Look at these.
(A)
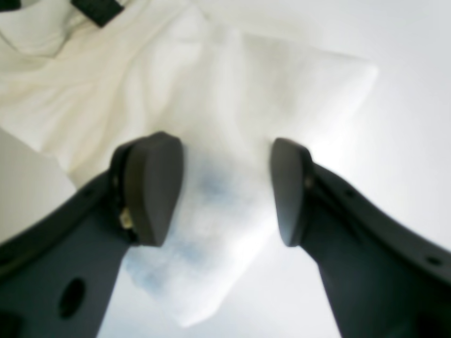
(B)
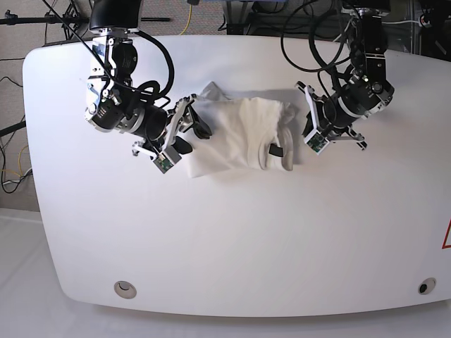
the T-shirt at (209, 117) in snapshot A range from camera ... 13.3cm
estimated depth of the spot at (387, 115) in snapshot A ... 19.1cm
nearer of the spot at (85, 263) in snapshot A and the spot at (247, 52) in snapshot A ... the spot at (85, 263) in snapshot A
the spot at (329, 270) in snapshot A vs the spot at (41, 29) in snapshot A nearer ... the spot at (329, 270) in snapshot A
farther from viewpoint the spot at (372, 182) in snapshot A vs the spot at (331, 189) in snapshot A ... the spot at (372, 182) in snapshot A
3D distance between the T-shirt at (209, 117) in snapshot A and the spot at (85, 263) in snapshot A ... 8.8cm
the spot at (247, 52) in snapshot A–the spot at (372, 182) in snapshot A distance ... 12.8cm
